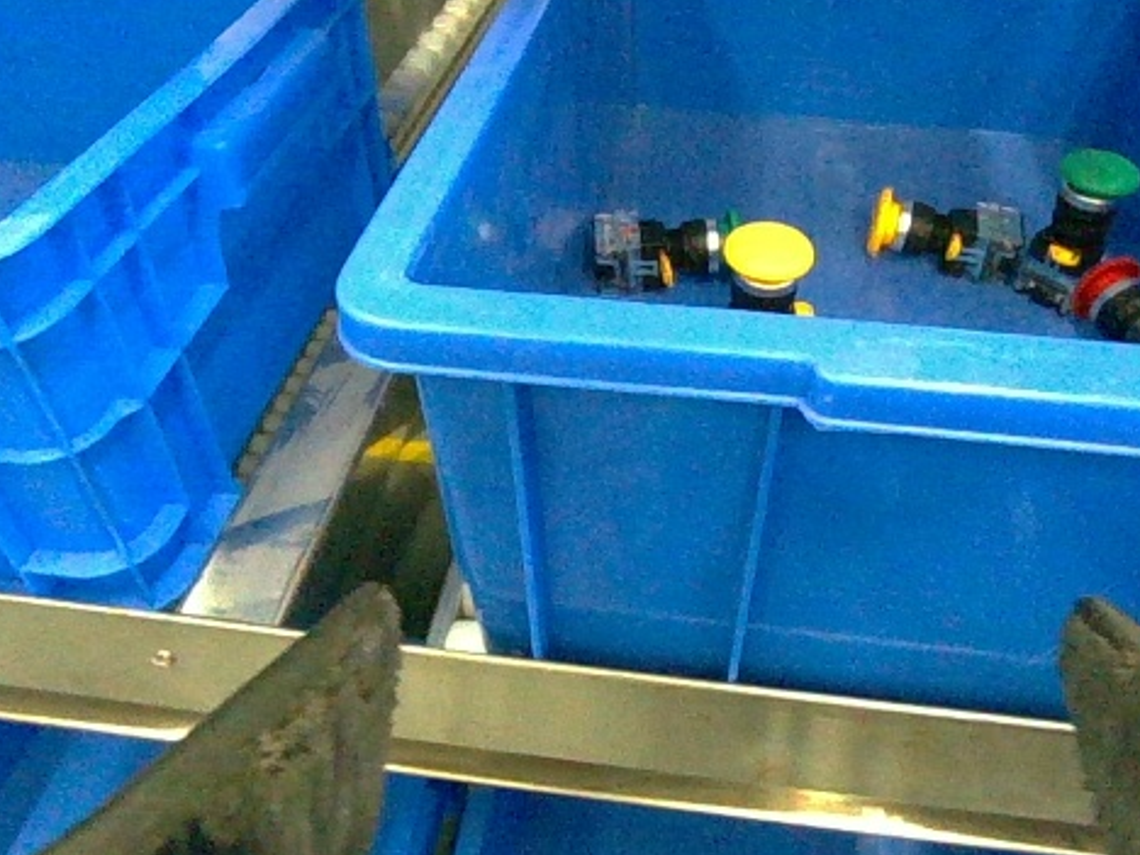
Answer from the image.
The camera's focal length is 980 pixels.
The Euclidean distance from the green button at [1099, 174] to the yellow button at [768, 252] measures 19.7 centimeters.
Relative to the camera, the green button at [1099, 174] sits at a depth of 49.5 centimeters.
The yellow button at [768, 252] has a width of 4.0 centimeters.
